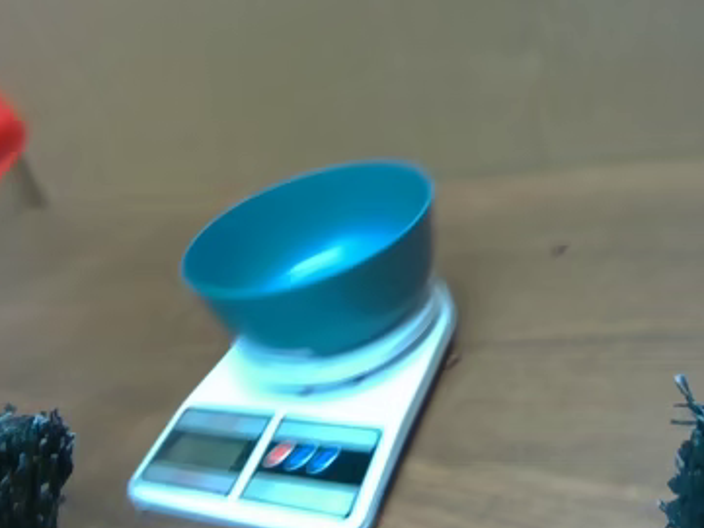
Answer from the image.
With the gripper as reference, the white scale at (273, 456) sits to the left.
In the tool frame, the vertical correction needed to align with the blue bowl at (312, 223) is 5.2in down.
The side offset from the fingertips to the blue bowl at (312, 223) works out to 2.1in to the left.
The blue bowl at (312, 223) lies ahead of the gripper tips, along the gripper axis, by 14.4in.
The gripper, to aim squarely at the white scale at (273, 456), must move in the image down.
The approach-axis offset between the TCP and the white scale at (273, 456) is 7.4in.
